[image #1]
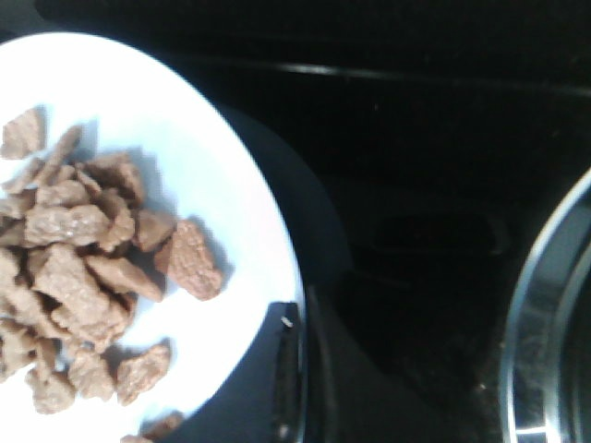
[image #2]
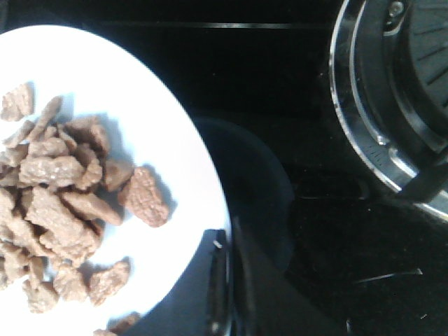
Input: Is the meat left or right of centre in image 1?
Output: Left
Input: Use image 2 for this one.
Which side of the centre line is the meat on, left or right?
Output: Left
